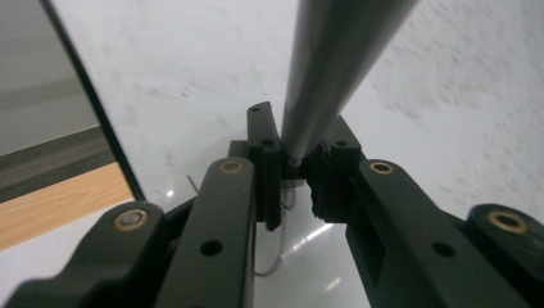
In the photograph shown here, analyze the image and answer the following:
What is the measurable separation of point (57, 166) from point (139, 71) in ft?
4.755

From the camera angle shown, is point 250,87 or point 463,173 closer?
point 250,87

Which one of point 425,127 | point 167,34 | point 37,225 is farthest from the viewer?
point 37,225

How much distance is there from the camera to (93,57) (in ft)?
0.340

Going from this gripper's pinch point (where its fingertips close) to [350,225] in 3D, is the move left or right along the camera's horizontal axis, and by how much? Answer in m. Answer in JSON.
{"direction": "right", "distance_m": 0.019}

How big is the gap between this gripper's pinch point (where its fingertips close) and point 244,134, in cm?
2.0

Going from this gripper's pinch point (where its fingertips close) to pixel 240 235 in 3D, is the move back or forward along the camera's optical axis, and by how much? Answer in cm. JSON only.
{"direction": "back", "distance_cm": 5.1}

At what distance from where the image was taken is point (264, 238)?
109mm

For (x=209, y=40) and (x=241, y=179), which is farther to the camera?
(x=209, y=40)

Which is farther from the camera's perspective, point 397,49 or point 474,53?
point 474,53

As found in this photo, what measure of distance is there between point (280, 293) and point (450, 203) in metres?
0.108

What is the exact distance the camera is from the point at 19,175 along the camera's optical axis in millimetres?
1185

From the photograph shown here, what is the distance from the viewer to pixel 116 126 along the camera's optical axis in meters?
0.101

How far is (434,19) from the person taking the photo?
0.627 ft

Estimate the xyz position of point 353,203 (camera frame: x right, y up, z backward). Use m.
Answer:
(0.024, -0.015, -0.083)

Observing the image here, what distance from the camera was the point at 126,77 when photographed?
10.6 centimetres

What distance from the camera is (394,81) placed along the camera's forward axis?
160 millimetres

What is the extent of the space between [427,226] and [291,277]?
2.60 inches

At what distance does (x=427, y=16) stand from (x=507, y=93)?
0.082 meters

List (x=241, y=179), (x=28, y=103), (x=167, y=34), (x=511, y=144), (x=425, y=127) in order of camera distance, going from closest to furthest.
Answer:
(x=241, y=179)
(x=167, y=34)
(x=425, y=127)
(x=511, y=144)
(x=28, y=103)

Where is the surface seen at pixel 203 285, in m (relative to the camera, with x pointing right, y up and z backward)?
(-0.012, -0.022, -0.047)

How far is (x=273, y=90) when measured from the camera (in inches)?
5.07

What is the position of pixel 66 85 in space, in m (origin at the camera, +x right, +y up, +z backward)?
(-0.895, 0.299, -1.199)

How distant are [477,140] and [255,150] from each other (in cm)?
16.1

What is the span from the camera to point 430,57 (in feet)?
0.586

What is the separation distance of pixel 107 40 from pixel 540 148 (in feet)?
0.899

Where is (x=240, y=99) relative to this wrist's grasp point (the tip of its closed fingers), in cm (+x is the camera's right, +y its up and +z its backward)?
(-1.8, 1.9, -1.4)
